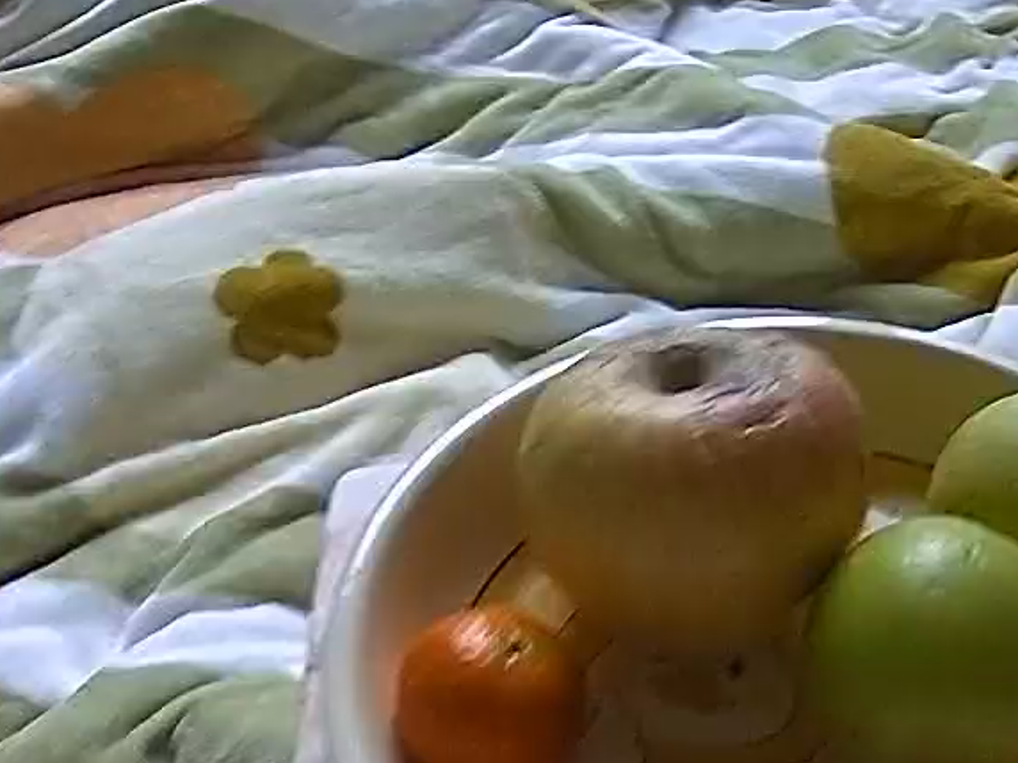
> 10 cm of clearance, enough for the wrinkled brownish apple near (694,475)? Write 1 for yes and 0 for no.
1
> The large green apple near (942,635) — depth?
23.0 cm
> What's the straight distance from the large green apple near (942,635) over to the wrinkled brownish apple near (694,475)?
5.3 cm
> how far away is the wrinkled brownish apple near (694,475) from the camera in this shot
24.0 cm
